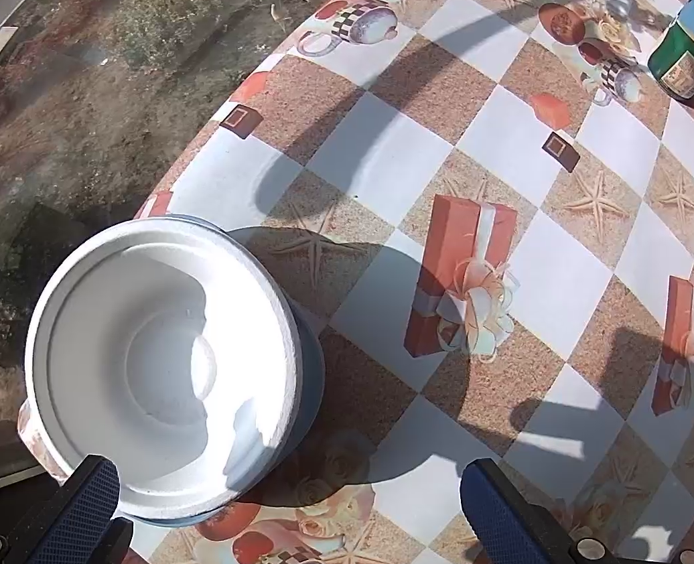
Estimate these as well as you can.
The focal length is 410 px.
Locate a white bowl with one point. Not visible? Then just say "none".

(163, 366)

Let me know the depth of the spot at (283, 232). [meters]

0.201

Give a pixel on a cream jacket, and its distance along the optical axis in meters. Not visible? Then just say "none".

none

